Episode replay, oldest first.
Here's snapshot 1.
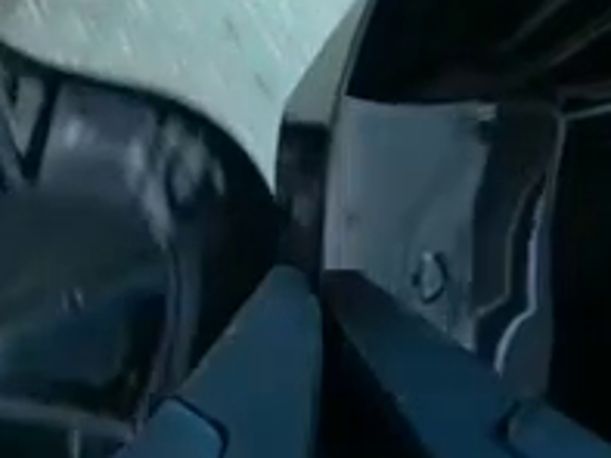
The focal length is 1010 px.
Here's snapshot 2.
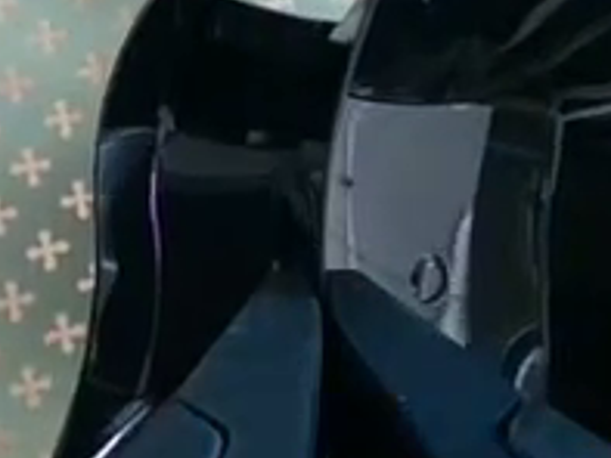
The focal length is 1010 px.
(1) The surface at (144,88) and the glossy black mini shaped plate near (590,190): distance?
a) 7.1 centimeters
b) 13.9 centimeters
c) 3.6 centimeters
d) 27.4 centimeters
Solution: a) 7.1 centimeters
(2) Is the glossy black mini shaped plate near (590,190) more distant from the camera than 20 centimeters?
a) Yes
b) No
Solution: b) No
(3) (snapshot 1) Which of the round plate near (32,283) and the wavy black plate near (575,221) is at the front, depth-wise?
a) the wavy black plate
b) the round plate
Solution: a) the wavy black plate
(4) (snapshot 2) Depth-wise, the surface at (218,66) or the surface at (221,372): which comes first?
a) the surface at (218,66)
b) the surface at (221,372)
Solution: b) the surface at (221,372)
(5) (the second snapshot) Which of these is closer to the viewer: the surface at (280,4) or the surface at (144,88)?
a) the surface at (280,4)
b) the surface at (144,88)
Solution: b) the surface at (144,88)
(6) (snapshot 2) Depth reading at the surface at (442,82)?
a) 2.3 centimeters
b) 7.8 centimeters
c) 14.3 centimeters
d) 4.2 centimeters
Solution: c) 14.3 centimeters
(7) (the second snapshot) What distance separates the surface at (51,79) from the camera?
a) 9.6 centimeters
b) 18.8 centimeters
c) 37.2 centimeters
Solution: b) 18.8 centimeters
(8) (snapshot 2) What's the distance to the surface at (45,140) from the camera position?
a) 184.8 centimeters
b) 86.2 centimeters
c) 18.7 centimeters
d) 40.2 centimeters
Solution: c) 18.7 centimeters
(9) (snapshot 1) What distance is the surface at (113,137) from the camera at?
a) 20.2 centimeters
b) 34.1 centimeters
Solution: a) 20.2 centimeters
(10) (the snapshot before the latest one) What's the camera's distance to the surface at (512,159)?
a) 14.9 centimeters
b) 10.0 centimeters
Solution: a) 14.9 centimeters
